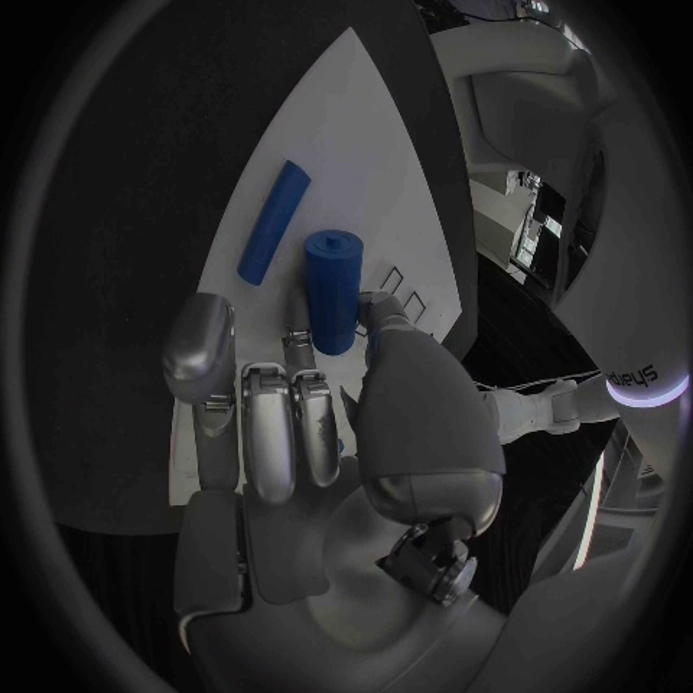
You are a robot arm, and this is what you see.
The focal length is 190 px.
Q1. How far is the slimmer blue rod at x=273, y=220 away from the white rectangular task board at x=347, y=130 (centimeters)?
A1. 6 cm

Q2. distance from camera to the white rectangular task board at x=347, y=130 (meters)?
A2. 0.08 m

